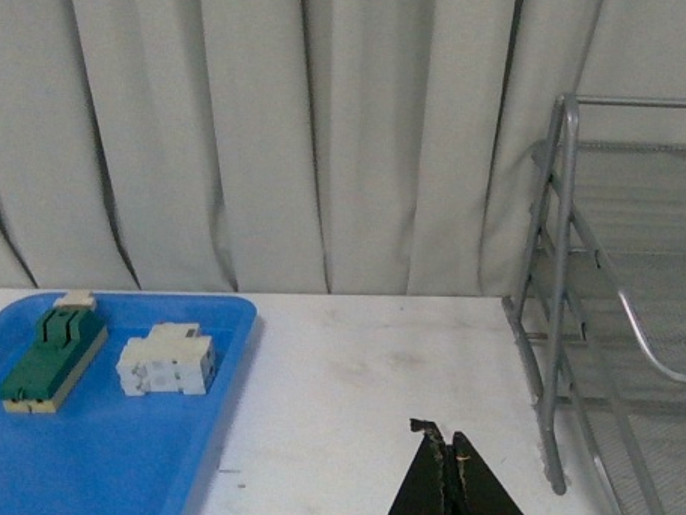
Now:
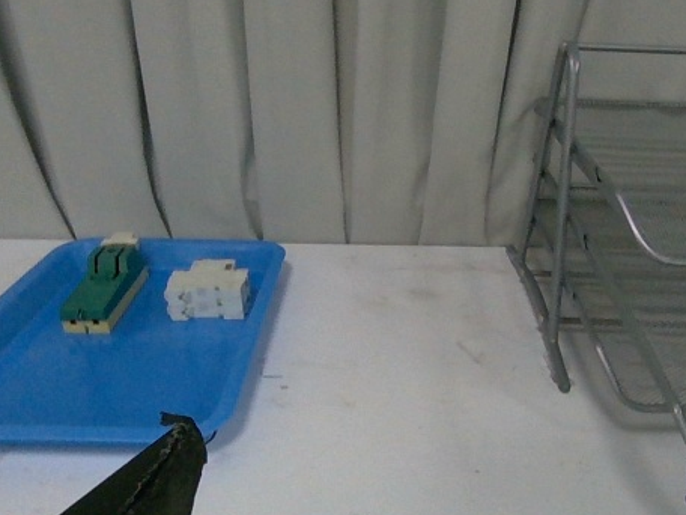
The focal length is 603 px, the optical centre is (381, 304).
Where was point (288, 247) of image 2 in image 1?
[261, 301]
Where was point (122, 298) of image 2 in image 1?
[72, 370]
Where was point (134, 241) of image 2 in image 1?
[90, 301]
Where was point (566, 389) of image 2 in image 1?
[561, 490]
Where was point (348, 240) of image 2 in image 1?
[329, 289]
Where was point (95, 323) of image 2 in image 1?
[39, 402]
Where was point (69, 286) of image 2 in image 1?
[20, 351]
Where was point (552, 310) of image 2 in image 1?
[548, 388]
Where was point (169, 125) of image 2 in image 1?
[127, 172]
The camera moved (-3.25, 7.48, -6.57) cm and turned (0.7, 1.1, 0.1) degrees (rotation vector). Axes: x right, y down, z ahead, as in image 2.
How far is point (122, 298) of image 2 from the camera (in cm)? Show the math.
Match in image 1: (72, 370)
Lens distortion: small
With the camera's turn undone = (72, 370) rotated by (-0.7, -1.1, -0.1) degrees = (57, 379)
Disparity in y = 379 - 298 = 81 px
Pixels from centre = 379 - 304 = 75 px
Depth = (focal length × move down - pixels from centre × move ahead) / disparity = (603 × 7.48 - 75 × (-6.57)) / 81 = (4510.44 - (-492.75)) / 81 = 5003.19 / 81 = 61.8 cm
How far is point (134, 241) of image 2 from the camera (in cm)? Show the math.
Match in image 1: (90, 301)
Lens distortion: small
With the camera's turn undone = (90, 301) rotated by (-0.7, -1.1, -0.1) degrees = (76, 309)
Disparity in y = 309 - 241 = 68 px
Pixels from centre = 309 - 304 = 5 px
Depth = (focal length × move down - pixels from centre × move ahead) / disparity = (603 × 7.48 - 5 × (-6.57)) / 68 = (4510.44 - (-32.85)) / 68 = 4543.29 / 68 = 66.8 cm
